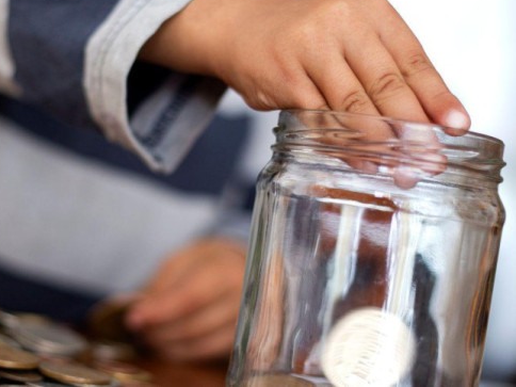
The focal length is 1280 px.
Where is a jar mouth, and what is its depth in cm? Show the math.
Pixel: (389, 144)
Endpoints: (274, 129), (502, 159)
Apparent span = sqrt((502 - 274)**2 + (159 - 129)**2) = 230 px
True span ~ 6.6 cm
Distance = focal length * true span / apparent span = 1280 * 6.6 / 230 = 36.7 cm
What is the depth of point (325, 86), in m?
0.371
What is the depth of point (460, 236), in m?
0.377
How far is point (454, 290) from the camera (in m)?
0.376
